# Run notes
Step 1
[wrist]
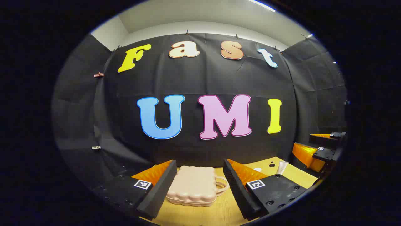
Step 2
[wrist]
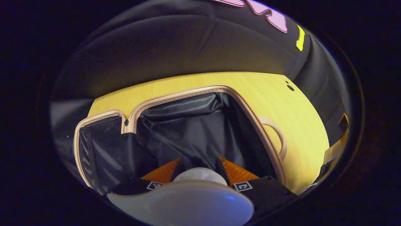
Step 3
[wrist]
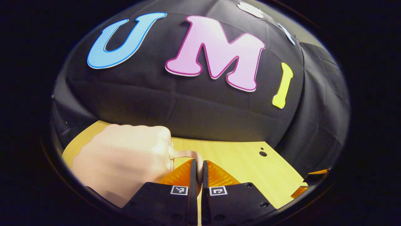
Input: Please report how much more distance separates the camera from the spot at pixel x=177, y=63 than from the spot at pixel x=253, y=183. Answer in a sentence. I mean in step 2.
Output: Depth difference is 0.215 m.
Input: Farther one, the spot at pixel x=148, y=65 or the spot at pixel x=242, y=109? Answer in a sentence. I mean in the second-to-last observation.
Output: The spot at pixel x=148, y=65 is the more distant one.
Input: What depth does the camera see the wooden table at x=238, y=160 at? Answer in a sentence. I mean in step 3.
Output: The wooden table at x=238, y=160 sits about 0.427 m away.
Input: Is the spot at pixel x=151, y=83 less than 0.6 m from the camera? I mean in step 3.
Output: Yep.
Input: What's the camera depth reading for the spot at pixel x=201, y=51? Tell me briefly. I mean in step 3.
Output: 0.274 m or so.
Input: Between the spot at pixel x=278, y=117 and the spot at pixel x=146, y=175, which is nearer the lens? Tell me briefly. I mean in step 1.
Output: The spot at pixel x=146, y=175, it seems.
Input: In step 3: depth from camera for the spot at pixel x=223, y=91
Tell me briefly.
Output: Somewhere near 0.360 m.
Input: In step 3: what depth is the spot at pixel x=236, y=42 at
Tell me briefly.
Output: 0.272 m, roughly.
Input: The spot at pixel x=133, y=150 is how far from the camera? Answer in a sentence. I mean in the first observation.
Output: It's about 0.648 m away.
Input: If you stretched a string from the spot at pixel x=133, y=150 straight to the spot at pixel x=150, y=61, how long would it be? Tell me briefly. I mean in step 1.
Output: ~0.870 m
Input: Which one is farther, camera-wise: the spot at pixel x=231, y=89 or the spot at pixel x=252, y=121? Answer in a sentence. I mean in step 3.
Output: That would be the spot at pixel x=252, y=121.
